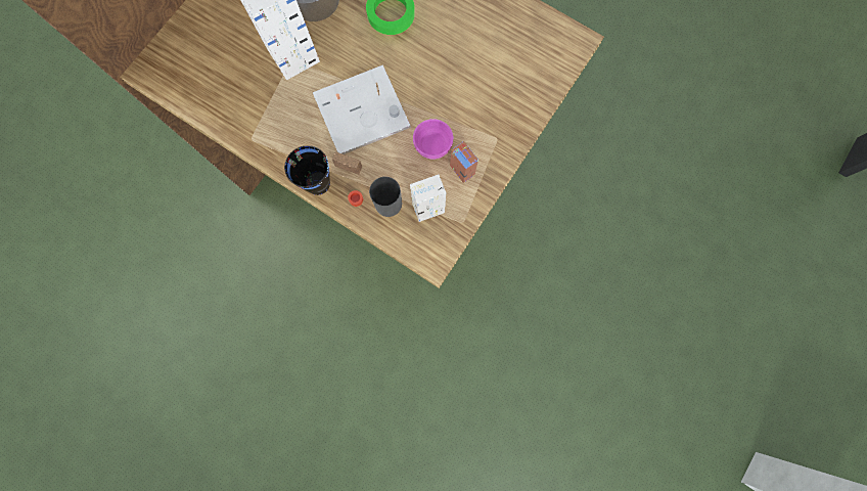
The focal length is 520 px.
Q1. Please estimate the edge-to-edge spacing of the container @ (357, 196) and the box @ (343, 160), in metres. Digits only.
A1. 0.041

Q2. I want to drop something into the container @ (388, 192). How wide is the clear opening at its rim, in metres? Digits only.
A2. 0.060

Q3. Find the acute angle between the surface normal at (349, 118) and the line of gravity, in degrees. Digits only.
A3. 1

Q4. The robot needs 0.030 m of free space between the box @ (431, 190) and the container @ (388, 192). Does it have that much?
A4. nope

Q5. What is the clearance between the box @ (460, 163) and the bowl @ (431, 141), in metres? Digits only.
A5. 0.017

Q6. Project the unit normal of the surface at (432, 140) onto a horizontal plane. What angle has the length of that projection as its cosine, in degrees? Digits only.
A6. 90

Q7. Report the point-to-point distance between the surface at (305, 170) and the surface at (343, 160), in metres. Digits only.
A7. 0.085

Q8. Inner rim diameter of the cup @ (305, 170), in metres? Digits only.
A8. 0.084

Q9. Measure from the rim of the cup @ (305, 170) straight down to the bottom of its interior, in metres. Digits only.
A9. 0.105

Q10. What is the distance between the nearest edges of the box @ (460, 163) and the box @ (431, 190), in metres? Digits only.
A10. 0.062

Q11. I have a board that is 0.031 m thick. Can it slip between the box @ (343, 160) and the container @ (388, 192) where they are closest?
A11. yep

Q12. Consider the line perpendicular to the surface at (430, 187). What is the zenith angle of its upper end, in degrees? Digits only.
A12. 0

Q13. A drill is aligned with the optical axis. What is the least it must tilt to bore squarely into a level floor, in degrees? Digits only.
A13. 12

